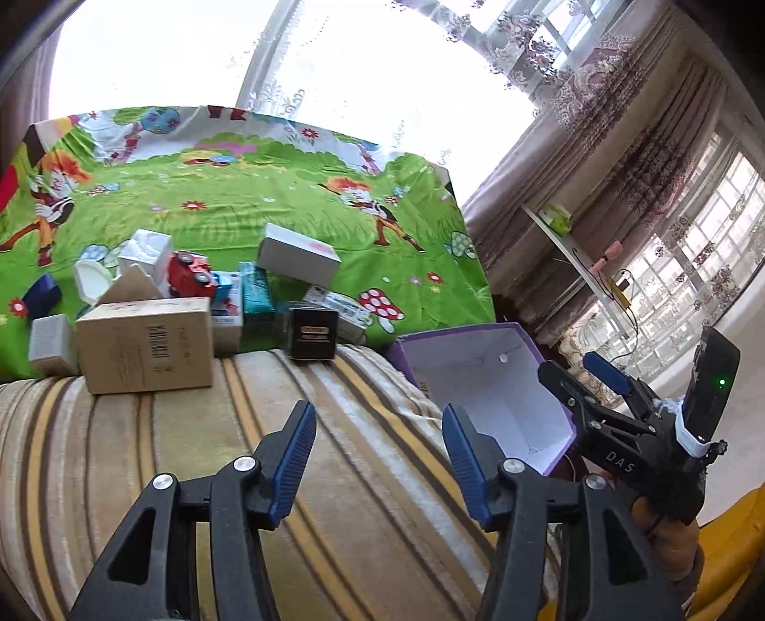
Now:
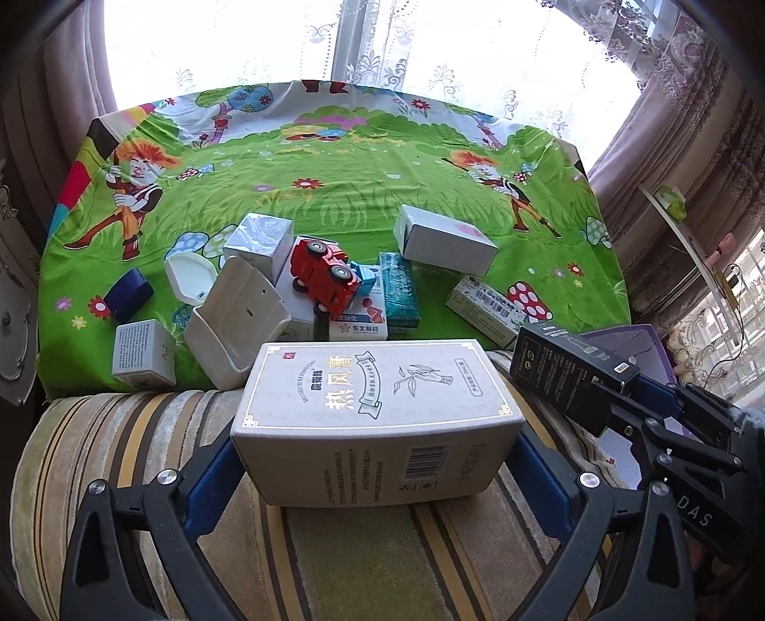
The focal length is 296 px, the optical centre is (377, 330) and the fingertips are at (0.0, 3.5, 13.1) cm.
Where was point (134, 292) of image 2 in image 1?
[46, 294]
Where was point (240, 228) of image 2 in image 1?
[132, 241]
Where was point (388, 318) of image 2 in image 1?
[244, 312]
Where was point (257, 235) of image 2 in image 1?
[145, 247]
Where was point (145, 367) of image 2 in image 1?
[54, 353]
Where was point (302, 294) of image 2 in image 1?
[175, 296]
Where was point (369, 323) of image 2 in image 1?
[227, 316]
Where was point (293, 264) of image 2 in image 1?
[169, 272]
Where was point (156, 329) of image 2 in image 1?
[64, 322]
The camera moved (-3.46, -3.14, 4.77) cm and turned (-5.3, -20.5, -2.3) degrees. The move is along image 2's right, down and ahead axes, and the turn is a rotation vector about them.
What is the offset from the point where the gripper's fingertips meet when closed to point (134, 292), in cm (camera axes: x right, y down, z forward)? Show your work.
Match in image 1: (46, 294)
Lens distortion: too large to triangulate
Estimated depth ≈ 20.3 cm
Right of the camera ≈ -22.4 cm
Down from the camera ≈ -3.6 cm
From the fingertips = (right, down, depth) − fingertips = (-22.4, -3.6, 20.3) − (0.0, 3.5, 13.1) = (-22.4, -7.1, 7.2) cm
Would the fingertips close on that exact spot? no
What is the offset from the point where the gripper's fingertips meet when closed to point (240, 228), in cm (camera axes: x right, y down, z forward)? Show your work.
Match in image 1: (132, 241)
Lens distortion: too large to triangulate
Estimated depth ≈ 19.5 cm
Right of the camera ≈ -10.2 cm
Down from the camera ≈ -7.7 cm
From the fingertips = (right, down, depth) − fingertips = (-10.2, -7.7, 19.5) − (0.0, 3.5, 13.1) = (-10.2, -11.2, 6.4) cm
Would the fingertips close on that exact spot? no
